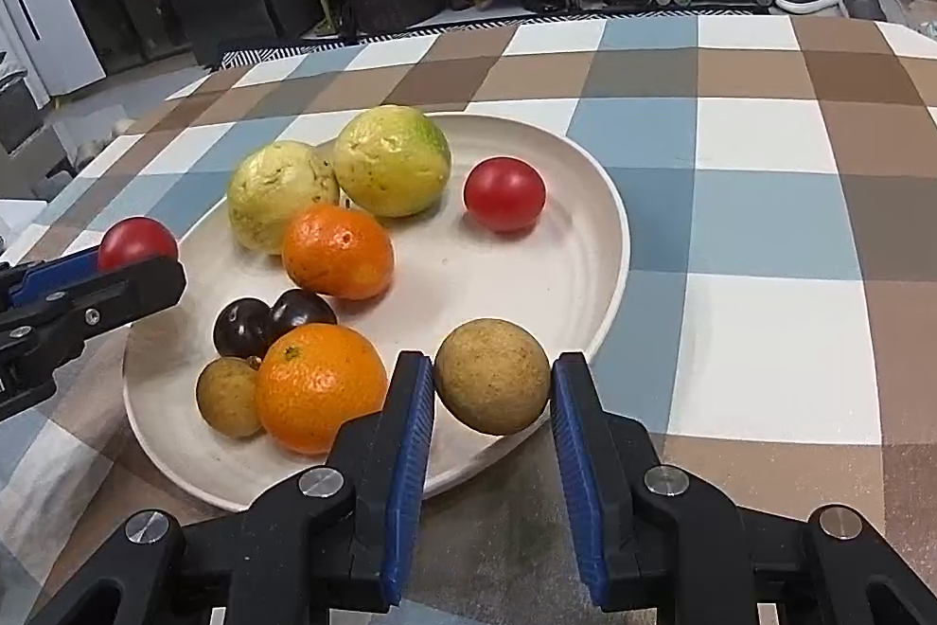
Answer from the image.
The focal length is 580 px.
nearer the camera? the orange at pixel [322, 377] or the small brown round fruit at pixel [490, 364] The closer one is the small brown round fruit.
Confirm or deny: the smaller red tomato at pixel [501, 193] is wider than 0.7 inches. Yes.
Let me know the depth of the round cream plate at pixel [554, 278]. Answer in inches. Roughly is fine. It's about 8 inches away.
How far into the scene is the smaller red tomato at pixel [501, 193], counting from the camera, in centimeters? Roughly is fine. Close to 22 centimeters.
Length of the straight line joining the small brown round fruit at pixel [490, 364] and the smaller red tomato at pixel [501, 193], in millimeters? Just about 109 millimeters.
